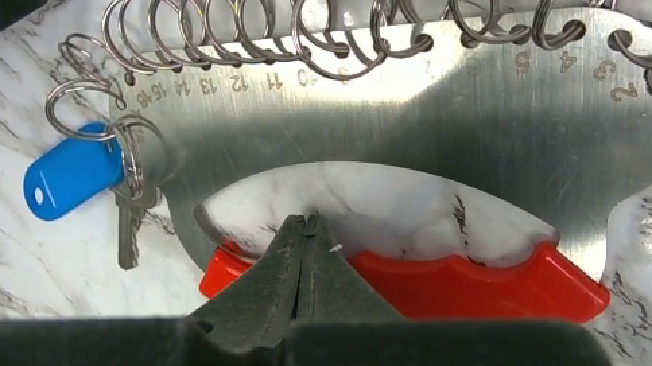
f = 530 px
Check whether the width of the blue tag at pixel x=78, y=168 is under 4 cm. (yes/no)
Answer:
Yes
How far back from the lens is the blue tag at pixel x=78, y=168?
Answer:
It's about 17.4 cm away.
